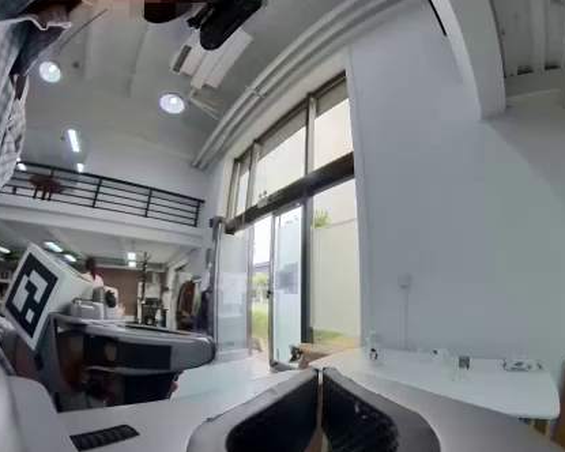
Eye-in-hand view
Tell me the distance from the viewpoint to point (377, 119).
~1.81 m
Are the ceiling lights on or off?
They are on.
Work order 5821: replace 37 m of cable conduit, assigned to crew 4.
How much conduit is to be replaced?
The work order calls for 37 m of cable conduit.
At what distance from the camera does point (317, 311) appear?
~2.25 m
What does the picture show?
A wide-angle view of a bright, high-ceilinged indoor space with tall windows, a railed balcony, white tables and black gripper fingers in the foreground.
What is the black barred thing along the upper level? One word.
Railing
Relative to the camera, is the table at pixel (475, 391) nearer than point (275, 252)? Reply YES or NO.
YES
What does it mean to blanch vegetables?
Boil briefly, then chill in ice water.
